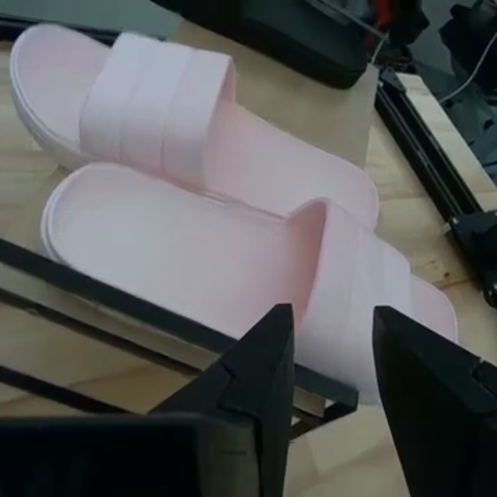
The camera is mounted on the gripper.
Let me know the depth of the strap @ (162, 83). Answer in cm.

24.9

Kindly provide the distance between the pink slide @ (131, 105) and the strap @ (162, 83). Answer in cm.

2.2

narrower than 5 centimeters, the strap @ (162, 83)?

no

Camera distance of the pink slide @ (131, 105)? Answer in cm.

24.3

